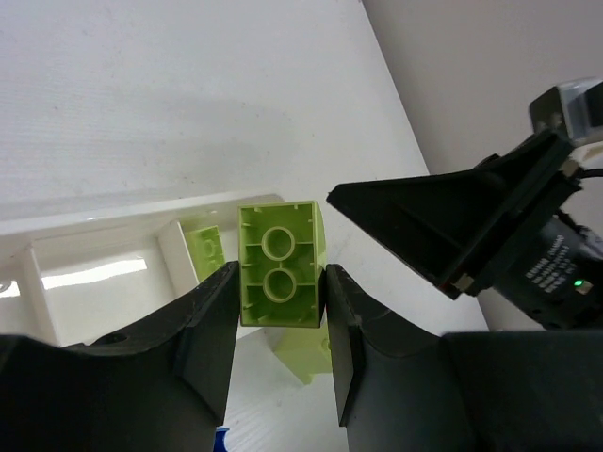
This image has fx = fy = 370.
### Work out how far the lime-green two-stud plastic brick seen at (278, 247) is from the camera's viewpoint. Roughly is fine. Don't use digits.
Fourteen centimetres.

### Depth estimate for the white divided tray seen at (114, 226), please. Roughly is fine. Don't use digits.
Twenty-two centimetres.

### Q: distance between the white divided tray seen at (114, 226) and the spot at pixel (422, 338)? Roughly is fine. Don't use digits.
Twenty centimetres.

### How far from the camera would you say the spot at pixel (422, 338) is? Roughly is fine. Don't use digits.
Seven centimetres.

### Estimate the camera's range to the spot at pixel (69, 334). Roughly is fine. Don't use digits.
Twenty-three centimetres.

